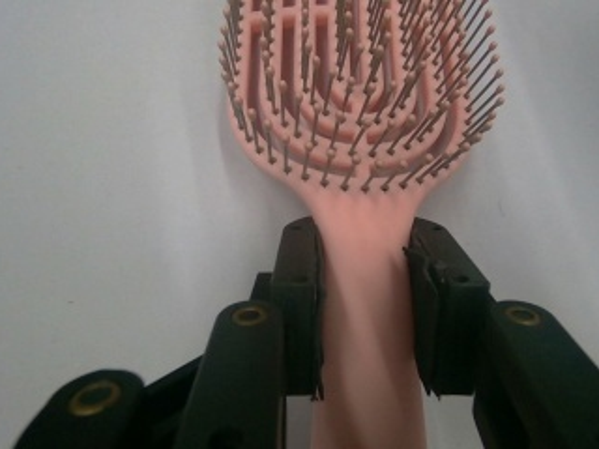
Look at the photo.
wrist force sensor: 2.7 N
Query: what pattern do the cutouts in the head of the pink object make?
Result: The cutouts form nested, curved U-shaped slots.
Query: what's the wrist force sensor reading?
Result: The wrist force sensor reads 2.7 N.
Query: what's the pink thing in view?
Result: It's a hairbrush.
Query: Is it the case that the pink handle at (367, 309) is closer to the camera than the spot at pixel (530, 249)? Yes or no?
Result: Yes.
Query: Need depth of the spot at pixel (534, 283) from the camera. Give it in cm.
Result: 11.3 cm.
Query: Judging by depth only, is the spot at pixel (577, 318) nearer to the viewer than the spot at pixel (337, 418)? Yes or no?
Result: No.
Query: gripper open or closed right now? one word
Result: Closed
